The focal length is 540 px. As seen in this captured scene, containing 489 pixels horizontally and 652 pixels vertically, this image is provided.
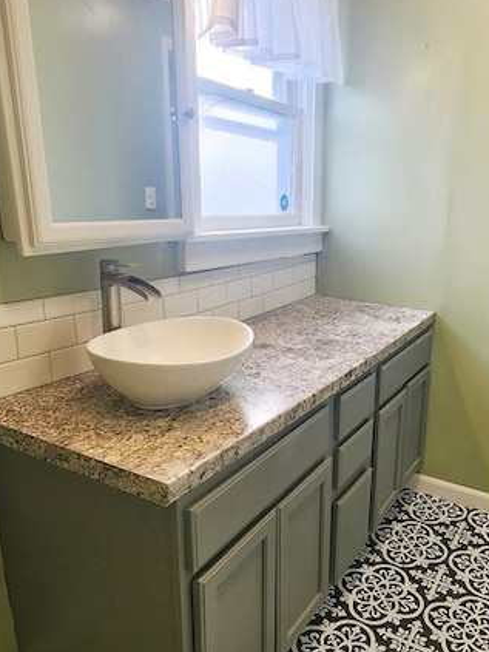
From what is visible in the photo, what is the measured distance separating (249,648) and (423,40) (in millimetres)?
2188

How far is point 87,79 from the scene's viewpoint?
57.3 inches

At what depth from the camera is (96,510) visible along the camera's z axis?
1183 millimetres

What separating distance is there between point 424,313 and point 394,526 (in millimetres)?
924

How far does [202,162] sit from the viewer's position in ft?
6.42

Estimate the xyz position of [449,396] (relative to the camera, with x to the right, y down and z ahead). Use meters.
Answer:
(0.92, 0.32, 2.25)

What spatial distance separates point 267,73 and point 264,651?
2.03 m

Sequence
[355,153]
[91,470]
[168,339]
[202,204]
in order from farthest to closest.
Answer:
[355,153], [202,204], [168,339], [91,470]

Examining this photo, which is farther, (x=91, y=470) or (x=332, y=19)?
(x=332, y=19)

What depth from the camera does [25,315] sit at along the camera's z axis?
144 centimetres

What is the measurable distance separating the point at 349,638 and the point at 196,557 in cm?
89

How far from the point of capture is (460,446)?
2.26 metres

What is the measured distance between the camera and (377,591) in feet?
5.99

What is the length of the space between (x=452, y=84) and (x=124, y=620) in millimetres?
2093

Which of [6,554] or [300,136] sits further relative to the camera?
[300,136]

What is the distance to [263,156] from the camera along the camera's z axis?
2.21 metres

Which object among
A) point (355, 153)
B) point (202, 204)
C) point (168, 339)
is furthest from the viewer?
point (355, 153)

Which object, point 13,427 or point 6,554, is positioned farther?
point 6,554

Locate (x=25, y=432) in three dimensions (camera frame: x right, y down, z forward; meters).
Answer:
(-0.45, 0.23, 1.23)

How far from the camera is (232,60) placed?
2017 millimetres

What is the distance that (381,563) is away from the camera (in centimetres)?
196

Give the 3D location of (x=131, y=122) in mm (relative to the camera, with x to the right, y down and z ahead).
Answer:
(-289, -551, 1568)

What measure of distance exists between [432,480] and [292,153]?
161 centimetres
